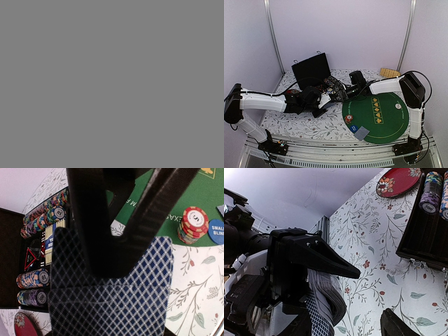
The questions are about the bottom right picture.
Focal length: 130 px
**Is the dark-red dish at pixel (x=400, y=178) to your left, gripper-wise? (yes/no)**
no

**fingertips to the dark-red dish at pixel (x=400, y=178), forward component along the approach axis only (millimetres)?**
311 mm

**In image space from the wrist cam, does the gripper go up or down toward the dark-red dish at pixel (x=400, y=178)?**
up

